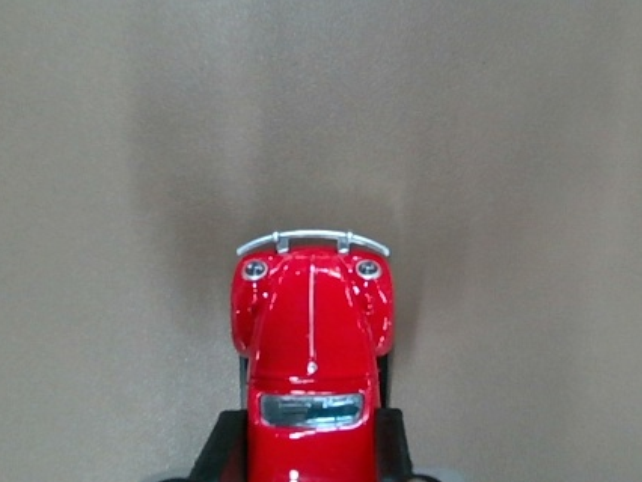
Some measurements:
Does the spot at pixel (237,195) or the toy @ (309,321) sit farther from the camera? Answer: the spot at pixel (237,195)
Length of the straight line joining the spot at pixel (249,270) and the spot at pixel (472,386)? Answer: about 84 mm
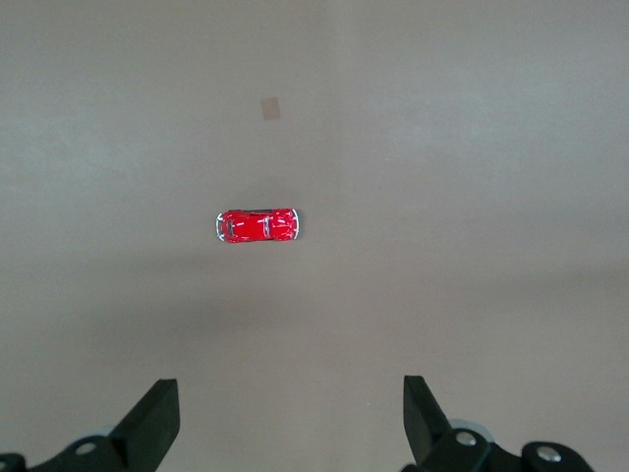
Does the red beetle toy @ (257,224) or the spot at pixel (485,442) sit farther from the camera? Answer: the red beetle toy @ (257,224)
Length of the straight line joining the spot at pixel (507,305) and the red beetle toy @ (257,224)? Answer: about 394 mm
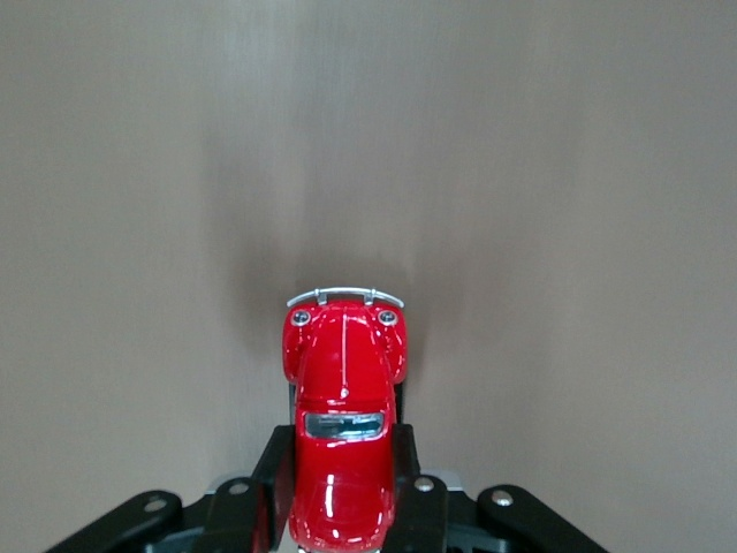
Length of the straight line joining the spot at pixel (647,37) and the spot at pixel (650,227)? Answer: about 68 mm
